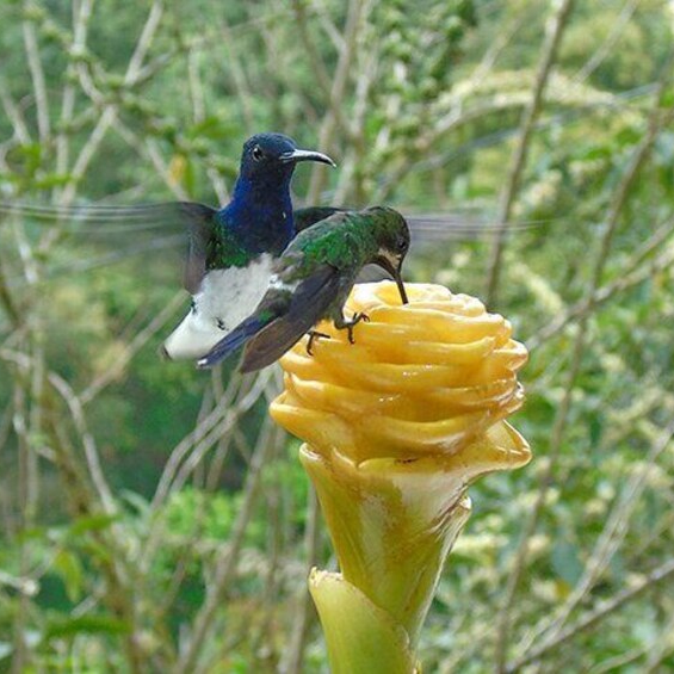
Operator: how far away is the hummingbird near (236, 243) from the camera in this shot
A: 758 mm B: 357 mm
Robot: A
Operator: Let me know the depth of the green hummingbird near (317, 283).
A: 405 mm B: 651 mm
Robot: B
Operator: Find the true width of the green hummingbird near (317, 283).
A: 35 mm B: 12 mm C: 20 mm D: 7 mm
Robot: A
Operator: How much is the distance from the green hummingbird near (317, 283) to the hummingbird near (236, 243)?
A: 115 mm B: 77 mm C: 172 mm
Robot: A
